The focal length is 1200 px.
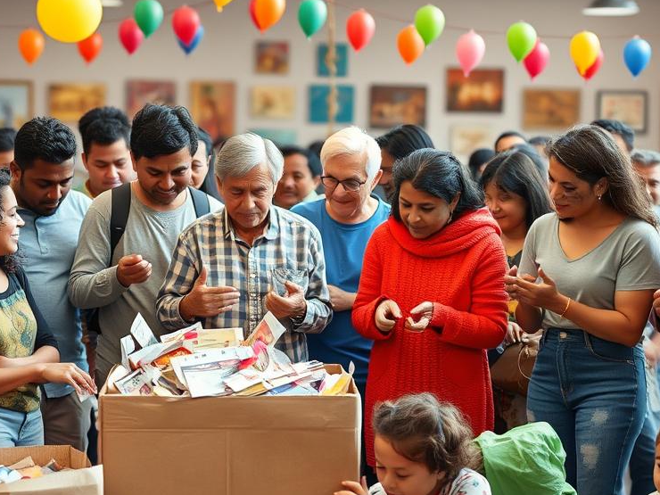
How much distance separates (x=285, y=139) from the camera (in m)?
13.3

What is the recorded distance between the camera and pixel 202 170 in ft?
14.1

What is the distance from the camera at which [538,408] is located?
3442 millimetres

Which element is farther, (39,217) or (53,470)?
(39,217)

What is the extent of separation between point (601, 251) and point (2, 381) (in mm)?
1645

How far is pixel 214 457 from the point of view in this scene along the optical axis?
2.29m

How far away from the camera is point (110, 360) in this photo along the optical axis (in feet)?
11.4

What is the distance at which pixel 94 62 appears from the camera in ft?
43.3

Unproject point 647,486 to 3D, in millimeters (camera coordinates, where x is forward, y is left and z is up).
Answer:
(4240, -1111, -837)

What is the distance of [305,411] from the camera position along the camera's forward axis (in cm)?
227

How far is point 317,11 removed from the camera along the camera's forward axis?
8.13 m

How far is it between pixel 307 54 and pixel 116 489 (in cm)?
1123

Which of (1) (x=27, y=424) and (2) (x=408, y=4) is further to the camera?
(2) (x=408, y=4)

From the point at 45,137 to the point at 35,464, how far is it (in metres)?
1.26

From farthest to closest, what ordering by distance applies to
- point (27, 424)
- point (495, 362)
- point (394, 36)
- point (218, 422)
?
point (394, 36), point (495, 362), point (27, 424), point (218, 422)

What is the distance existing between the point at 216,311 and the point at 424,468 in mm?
773

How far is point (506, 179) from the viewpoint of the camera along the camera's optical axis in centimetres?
405

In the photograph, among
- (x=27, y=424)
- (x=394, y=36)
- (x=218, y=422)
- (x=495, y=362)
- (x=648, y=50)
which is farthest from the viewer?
(x=394, y=36)

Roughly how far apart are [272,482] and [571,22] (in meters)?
11.5

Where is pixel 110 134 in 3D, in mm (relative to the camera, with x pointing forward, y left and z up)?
(4296, 794, 410)

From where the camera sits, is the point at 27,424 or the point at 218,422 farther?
the point at 27,424

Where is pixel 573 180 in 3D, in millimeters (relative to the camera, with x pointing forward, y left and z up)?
(3293, -657, 181)

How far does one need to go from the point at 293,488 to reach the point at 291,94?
11186mm
